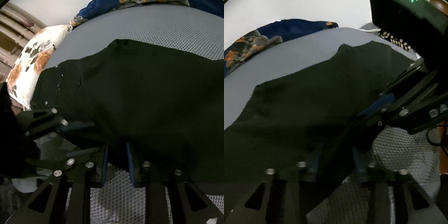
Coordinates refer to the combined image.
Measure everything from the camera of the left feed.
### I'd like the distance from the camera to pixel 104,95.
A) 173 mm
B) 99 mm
A

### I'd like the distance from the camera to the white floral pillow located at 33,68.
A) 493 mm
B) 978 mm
A

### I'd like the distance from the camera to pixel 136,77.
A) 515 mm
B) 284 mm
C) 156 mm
C

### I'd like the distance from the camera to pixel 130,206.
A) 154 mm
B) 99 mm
B

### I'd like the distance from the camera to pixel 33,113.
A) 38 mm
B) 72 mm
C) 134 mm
C

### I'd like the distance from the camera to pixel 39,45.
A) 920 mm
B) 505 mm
B

